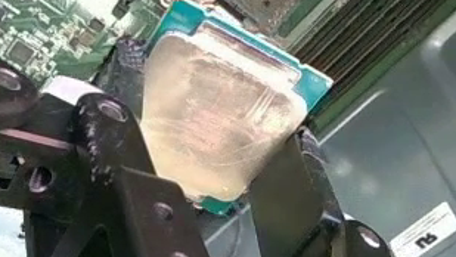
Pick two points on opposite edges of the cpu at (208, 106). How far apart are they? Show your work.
Physical span: about 3.9 cm
Edges: (144, 67), (276, 148)
Span in the image = sqrt((276 - 144)^2 + (148 - 67)^2) = 155 px
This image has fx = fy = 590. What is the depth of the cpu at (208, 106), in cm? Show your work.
Depth = focal length * physical span / span in the image = 590 * 3.9 / 155 = 14.8 cm
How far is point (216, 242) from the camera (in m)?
0.377
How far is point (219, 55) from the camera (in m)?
0.136
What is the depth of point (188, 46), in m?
0.134
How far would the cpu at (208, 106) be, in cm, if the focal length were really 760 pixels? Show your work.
Depth = focal length * physical span / span in the image = 760 * 3.9 / 155 = 19.1 cm
